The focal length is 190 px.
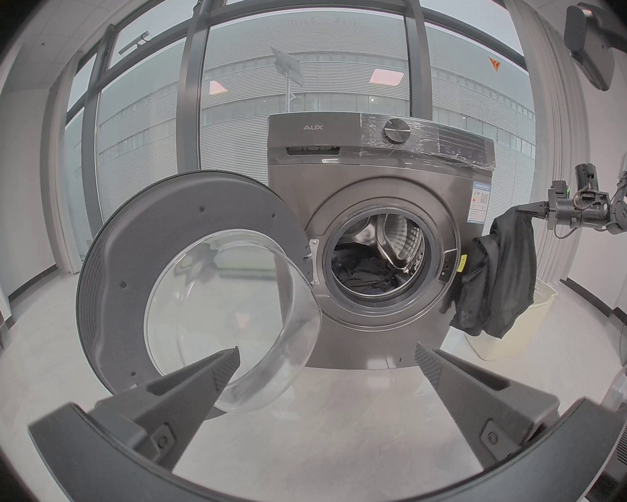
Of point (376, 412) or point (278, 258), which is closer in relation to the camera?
point (278, 258)

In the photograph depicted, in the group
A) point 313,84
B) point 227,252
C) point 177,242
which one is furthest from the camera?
point 313,84

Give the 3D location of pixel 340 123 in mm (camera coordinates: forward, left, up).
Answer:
(364, -56, 281)

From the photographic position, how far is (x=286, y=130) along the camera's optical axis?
377 millimetres

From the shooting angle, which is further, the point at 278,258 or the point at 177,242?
the point at 278,258

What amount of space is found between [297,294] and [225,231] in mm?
180

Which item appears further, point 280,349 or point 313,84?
point 313,84

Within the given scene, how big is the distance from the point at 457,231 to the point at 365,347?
0.471 metres

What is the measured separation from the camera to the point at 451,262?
1.491 ft

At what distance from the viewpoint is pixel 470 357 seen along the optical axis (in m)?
0.606

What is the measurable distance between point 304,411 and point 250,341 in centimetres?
39.9

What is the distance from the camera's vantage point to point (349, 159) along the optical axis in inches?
15.32

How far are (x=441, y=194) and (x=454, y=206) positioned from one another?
0.050 metres

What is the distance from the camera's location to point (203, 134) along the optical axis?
1.066m

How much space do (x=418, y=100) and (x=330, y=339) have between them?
132.1 centimetres

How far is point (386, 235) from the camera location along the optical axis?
0.732 meters

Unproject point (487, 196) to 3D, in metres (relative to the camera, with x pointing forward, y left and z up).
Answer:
(0.372, -0.465, 0.151)

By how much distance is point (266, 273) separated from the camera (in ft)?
1.105

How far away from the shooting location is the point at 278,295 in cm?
37.5

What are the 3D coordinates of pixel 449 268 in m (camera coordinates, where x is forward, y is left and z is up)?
(0.461, -0.392, -0.048)

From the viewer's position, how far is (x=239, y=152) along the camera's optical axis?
1.094m

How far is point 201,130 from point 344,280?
1.357 metres

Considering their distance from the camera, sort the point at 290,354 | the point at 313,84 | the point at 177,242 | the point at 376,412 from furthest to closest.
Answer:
the point at 313,84, the point at 376,412, the point at 290,354, the point at 177,242
